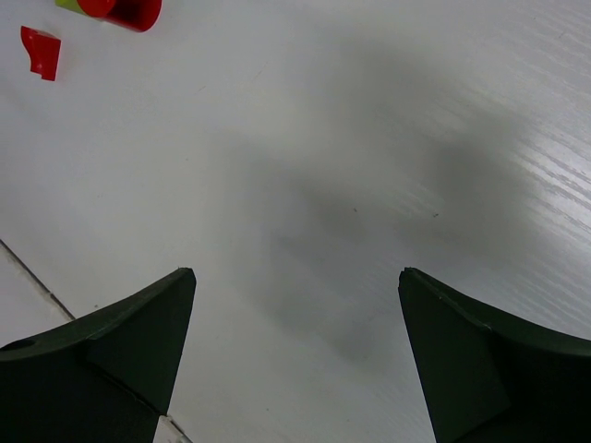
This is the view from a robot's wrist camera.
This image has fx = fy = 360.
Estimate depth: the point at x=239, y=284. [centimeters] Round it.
24 centimeters
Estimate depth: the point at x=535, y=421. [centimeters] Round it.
7 centimeters
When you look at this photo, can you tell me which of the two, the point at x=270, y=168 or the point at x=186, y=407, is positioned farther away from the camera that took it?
the point at x=186, y=407
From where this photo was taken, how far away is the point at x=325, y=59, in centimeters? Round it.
19 centimeters
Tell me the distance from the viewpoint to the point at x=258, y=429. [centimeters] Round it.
25 centimeters
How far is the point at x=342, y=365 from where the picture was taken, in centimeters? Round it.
21 centimeters
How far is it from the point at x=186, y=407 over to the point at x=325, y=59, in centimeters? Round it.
27 centimeters
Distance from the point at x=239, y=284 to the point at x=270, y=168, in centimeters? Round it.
8 centimeters
